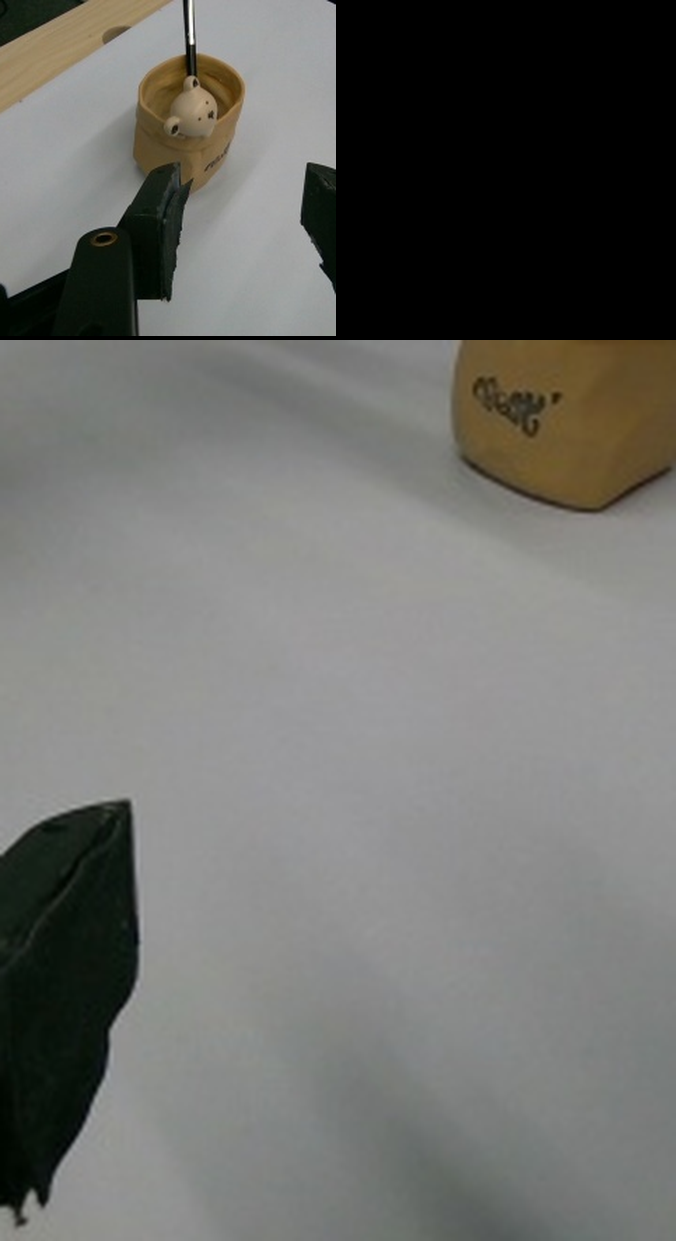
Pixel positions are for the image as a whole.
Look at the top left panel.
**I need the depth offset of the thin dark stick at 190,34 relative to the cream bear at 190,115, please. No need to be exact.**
The thin dark stick at 190,34 sits 0.05 meters further back.

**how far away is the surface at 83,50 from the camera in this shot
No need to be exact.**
Its depth is about 0.37 meters.

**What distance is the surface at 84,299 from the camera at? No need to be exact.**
0.06 meters or so.

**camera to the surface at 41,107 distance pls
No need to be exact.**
Roughly 0.30 meters from the viewpoint.

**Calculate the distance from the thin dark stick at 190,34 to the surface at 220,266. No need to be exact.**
That's roughly 0.17 meters.

